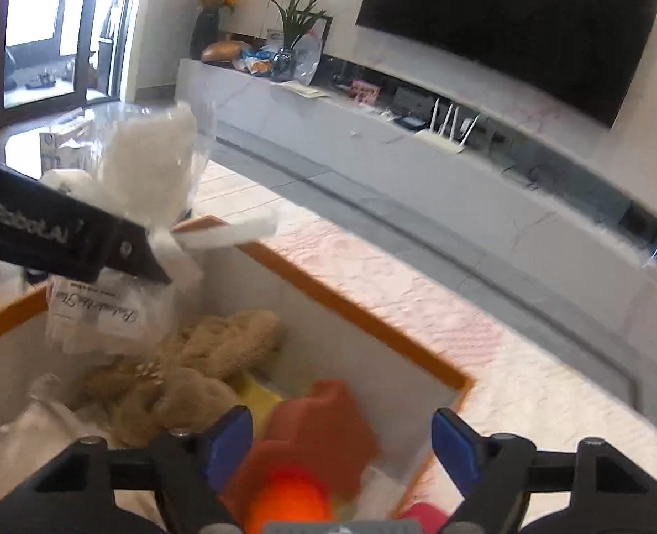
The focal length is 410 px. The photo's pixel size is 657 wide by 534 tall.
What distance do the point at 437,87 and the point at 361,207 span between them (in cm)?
66.0

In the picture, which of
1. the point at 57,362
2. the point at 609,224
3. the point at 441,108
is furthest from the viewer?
the point at 441,108

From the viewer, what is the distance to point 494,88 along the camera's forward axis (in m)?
1.525

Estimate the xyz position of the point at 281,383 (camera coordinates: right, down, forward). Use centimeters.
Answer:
(-3.6, 8.7, 30.3)

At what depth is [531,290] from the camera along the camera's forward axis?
1429mm

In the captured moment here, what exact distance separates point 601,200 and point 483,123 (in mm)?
592

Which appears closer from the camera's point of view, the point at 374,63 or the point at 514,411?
the point at 514,411

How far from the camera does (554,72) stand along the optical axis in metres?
1.280

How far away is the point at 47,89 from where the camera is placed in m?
2.052

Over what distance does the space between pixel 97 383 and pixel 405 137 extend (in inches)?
61.13

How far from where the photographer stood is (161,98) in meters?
2.330

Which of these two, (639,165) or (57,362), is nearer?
(57,362)

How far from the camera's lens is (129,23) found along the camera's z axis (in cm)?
191.4

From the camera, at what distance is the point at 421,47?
1.629 meters

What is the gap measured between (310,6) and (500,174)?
3.975 ft

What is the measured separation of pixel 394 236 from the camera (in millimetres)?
1478

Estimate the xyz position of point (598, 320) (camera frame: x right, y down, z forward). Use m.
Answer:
(1.047, 0.182, 1.358)

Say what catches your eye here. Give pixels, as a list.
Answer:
- blurred orange crocheted ball (289, 500)
- brown plush toy (201, 364)
